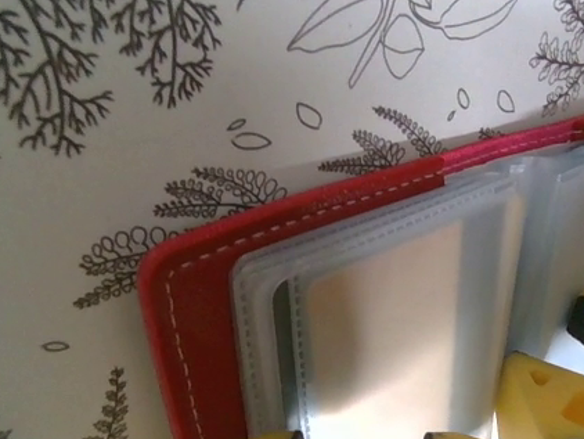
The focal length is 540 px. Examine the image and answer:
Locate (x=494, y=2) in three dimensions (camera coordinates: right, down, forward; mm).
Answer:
(37, -40, 97)

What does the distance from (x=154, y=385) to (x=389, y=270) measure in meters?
0.043

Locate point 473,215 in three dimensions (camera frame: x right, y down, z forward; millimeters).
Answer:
(35, -1, 101)

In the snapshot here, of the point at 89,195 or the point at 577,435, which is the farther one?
the point at 577,435

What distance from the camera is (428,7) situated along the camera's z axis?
0.294 ft

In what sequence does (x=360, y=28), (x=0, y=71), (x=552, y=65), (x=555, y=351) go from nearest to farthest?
(x=0, y=71) → (x=360, y=28) → (x=552, y=65) → (x=555, y=351)

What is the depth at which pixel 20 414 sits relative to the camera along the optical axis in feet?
0.254

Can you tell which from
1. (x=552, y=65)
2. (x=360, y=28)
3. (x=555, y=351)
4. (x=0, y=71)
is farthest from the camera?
(x=555, y=351)

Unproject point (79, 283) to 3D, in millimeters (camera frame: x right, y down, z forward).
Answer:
(-28, 9, 76)

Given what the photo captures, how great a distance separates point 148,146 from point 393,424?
0.075 metres

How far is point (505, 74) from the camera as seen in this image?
105 millimetres

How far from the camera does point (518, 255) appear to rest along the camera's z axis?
117 millimetres

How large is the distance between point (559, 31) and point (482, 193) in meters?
0.040

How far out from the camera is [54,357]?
77 millimetres

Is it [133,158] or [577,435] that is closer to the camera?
[133,158]

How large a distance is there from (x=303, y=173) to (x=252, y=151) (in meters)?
0.010

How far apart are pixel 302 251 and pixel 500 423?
0.079m

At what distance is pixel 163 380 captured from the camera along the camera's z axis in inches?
3.20

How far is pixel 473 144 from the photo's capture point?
0.346 ft

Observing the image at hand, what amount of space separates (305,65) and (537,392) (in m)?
0.085

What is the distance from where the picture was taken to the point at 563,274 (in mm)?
135

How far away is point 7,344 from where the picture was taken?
73 mm
